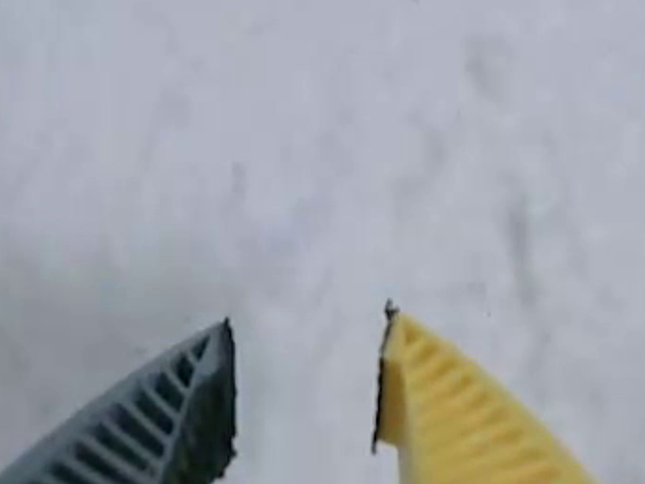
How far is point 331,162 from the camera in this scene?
7.40 inches

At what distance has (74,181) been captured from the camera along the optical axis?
0.621ft

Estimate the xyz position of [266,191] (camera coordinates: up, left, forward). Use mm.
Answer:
(11, 12, 187)

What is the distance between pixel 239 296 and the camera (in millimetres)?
181

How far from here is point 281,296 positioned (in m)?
0.18

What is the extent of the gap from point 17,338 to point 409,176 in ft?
0.30

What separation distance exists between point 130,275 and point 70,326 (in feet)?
0.05

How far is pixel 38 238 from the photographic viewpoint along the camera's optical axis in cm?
18.6

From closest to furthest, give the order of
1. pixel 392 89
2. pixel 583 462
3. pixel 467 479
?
pixel 467 479 < pixel 583 462 < pixel 392 89

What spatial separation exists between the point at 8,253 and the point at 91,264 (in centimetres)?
1.9

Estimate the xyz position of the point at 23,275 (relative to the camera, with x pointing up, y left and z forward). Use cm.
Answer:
(-0.7, 6.5, 18.4)

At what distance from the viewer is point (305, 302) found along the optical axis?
0.591 feet

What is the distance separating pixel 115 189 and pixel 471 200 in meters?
0.08

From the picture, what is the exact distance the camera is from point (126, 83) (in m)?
0.20

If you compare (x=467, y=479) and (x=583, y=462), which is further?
(x=583, y=462)

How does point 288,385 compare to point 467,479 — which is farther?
point 288,385

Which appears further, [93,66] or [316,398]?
[93,66]

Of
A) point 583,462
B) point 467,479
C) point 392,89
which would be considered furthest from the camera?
point 392,89

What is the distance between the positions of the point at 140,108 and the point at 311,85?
0.04m

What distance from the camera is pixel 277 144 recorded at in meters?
0.19

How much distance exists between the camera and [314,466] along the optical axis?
17.2 cm

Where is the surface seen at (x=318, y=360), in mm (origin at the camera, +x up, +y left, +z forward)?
(-24, 1, 177)
